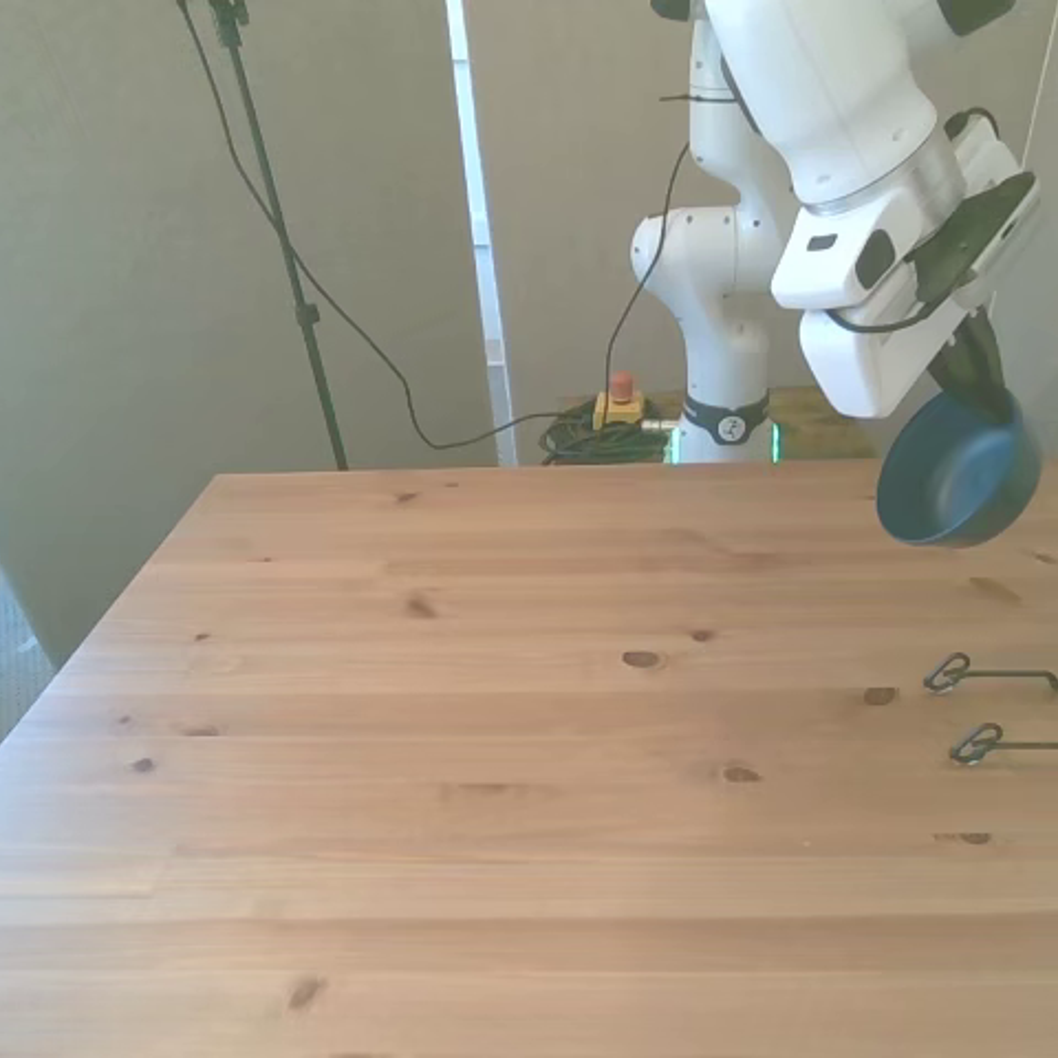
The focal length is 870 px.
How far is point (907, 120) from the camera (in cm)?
46.8
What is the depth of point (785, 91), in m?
0.455
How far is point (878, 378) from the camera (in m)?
0.524
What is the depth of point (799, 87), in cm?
45.1
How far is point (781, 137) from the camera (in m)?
0.479
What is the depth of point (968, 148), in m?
0.541
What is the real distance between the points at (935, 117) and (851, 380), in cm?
14.8
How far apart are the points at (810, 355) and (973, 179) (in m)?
0.149
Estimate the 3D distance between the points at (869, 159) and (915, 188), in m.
0.032
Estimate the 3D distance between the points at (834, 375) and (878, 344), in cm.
3.1
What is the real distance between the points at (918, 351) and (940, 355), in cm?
3.7
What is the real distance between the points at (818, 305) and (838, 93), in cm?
10.9
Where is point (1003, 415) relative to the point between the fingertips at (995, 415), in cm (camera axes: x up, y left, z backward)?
-0.2, -0.1, 1.2
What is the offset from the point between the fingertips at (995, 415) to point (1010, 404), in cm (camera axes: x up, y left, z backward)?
0.6, -0.6, 1.1
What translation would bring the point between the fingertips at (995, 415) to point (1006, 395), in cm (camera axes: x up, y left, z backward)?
1.2, -0.1, 1.5
